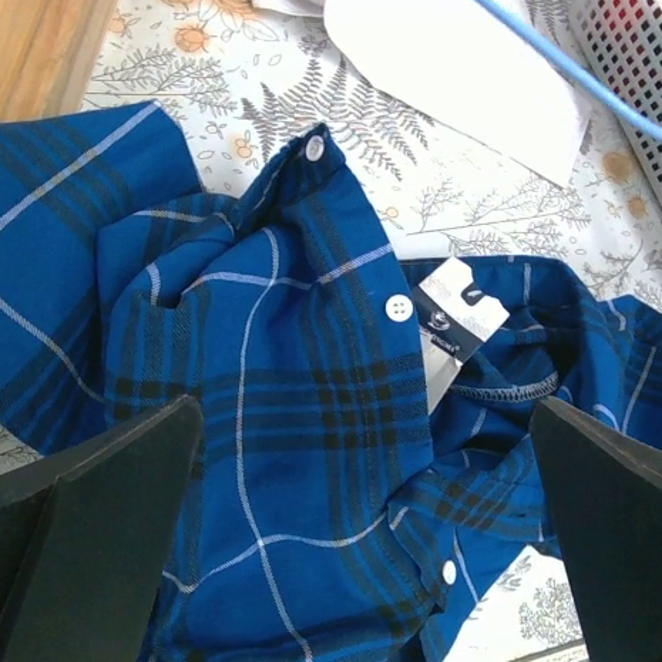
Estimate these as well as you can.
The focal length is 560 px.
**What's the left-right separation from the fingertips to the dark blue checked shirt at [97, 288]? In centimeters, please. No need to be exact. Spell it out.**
Left twelve centimetres.

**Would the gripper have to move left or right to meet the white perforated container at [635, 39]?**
Right.

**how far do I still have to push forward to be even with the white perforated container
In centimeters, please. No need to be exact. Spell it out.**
Thirty-eight centimetres.

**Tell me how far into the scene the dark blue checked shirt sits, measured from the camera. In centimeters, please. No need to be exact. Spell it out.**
Twenty-four centimetres.

